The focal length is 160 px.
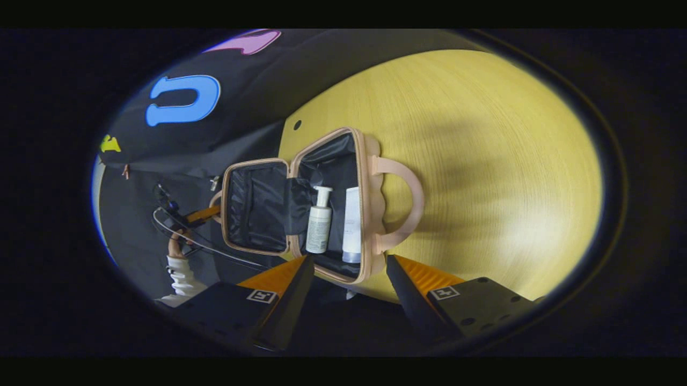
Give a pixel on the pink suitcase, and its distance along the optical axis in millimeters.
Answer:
(365, 161), 236 millimeters

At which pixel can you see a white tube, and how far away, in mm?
[352,225], 287 mm

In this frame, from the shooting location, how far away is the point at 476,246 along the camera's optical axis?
158 millimetres

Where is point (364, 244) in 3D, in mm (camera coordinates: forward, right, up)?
(221, 29, -61)

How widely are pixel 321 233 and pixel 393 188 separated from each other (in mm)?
192

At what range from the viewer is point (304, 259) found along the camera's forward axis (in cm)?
14.1

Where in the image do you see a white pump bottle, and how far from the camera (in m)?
(319, 228), 0.356 m

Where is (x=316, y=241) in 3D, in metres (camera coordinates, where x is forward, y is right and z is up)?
(0.357, -0.061, -0.091)

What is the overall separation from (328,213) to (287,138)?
17.76 inches

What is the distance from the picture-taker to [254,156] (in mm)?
675

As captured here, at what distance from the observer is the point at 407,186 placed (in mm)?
249

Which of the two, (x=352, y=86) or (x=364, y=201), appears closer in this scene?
(x=364, y=201)

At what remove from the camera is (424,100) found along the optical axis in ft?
0.68

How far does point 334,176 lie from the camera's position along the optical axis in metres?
0.36

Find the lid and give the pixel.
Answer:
[252, 206]

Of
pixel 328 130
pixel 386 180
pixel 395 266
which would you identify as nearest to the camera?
pixel 395 266

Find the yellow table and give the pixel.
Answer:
(483, 161)

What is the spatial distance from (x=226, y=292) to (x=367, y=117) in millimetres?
399

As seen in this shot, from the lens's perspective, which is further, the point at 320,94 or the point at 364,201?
the point at 320,94

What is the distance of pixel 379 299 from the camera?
283 mm

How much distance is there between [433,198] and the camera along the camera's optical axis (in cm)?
21.6

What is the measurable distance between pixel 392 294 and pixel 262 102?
788 mm
